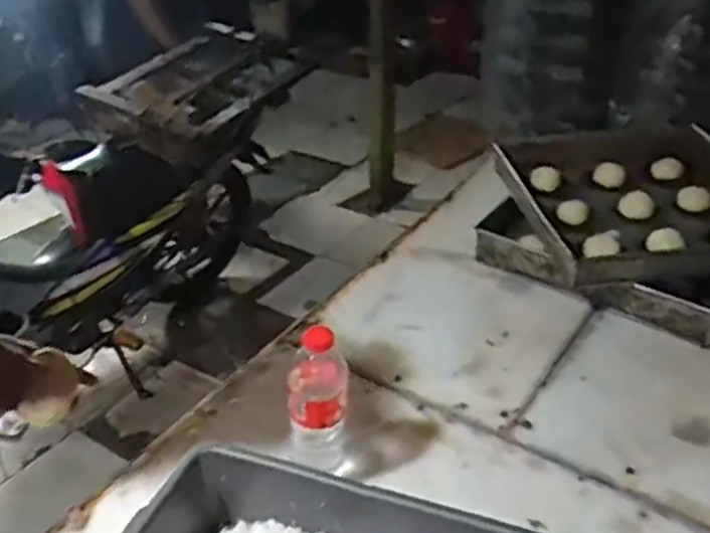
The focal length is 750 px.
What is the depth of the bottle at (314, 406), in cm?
81.8
